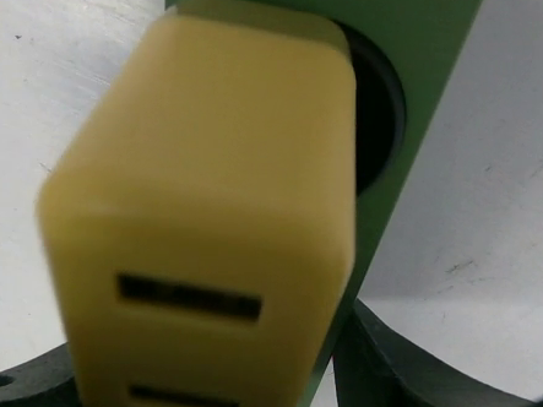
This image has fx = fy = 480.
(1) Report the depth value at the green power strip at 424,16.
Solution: roughly 7.1 cm
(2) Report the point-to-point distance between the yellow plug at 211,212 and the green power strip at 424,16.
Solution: roughly 4.6 cm
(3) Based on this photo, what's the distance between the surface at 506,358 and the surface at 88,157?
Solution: roughly 16.8 cm
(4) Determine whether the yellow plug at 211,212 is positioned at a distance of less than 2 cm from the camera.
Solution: nope
